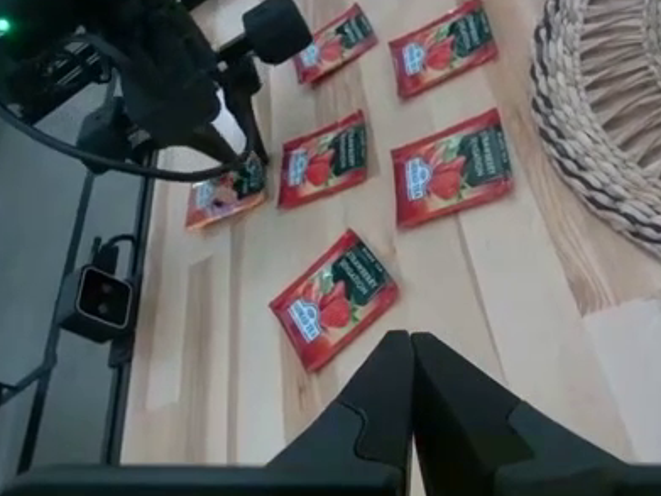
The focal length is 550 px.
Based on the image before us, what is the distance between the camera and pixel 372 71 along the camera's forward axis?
1.427ft

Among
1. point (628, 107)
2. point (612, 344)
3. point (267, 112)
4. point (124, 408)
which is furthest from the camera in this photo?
point (267, 112)

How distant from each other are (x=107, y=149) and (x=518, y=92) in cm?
28.9

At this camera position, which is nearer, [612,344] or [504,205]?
[612,344]

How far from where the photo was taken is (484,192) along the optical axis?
1.043 feet

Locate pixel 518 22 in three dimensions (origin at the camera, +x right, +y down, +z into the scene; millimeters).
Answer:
(130, -155, 373)

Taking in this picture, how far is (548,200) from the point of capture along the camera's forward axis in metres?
0.29

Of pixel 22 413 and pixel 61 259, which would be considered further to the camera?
pixel 61 259

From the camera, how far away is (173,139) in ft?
1.18

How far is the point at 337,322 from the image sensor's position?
0.33 metres

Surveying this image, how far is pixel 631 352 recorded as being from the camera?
0.775 ft

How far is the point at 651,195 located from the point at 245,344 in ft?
0.84

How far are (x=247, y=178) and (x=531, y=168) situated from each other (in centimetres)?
23.0

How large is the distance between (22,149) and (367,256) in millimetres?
3522

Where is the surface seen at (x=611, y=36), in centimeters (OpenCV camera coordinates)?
(16.7, -12.6, 31.8)

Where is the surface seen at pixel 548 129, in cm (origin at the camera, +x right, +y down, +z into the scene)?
(12.6, -6.8, 31.2)

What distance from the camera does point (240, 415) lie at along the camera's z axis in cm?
34.3

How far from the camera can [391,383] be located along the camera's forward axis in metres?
0.08

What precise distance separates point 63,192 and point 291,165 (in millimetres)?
2623

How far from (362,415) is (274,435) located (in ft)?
0.88

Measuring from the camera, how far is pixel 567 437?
0.06m

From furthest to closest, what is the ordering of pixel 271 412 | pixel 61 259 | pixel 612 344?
pixel 61 259, pixel 271 412, pixel 612 344
